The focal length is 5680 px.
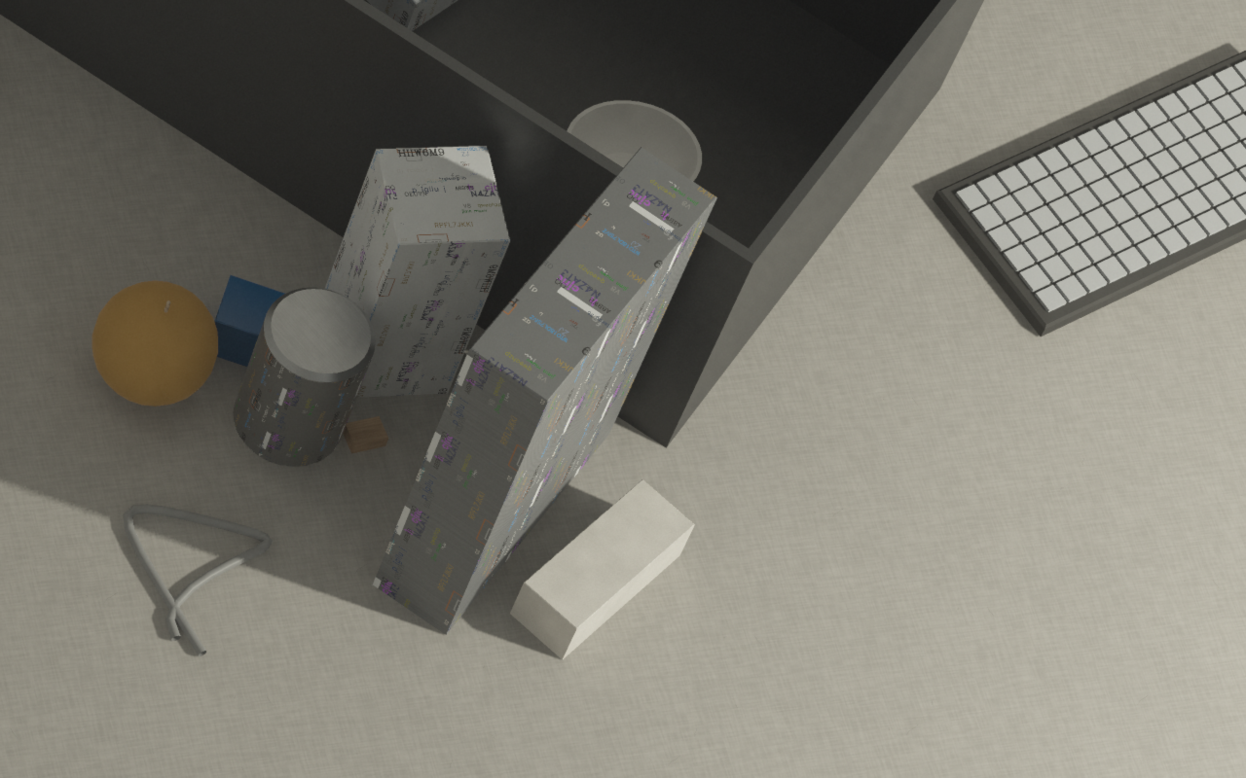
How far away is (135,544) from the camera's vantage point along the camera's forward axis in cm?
367.3

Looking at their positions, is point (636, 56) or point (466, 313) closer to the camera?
point (466, 313)

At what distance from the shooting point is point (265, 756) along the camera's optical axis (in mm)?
3616

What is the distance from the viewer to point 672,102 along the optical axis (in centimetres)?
399.2

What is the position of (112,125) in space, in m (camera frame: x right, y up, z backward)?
(-0.347, 0.179, -3.862)

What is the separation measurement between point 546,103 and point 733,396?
10.24 inches

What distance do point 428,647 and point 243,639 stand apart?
0.123 meters

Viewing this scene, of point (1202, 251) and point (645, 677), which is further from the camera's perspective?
point (1202, 251)

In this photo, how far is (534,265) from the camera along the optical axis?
12.371ft

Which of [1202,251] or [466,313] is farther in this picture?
[1202,251]

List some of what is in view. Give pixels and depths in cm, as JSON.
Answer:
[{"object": "can", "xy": [304, 376], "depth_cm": 365.5}, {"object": "box", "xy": [542, 389], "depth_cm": 348.1}]

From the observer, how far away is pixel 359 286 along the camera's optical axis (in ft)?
12.227

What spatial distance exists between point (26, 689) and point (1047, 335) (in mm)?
801

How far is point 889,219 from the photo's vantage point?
13.081 ft

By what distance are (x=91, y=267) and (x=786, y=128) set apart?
0.526m

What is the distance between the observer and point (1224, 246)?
404.1 centimetres

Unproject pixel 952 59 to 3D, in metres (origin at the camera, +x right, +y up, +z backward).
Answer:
(0.234, 0.234, -4.024)

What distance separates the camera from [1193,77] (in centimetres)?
411.3
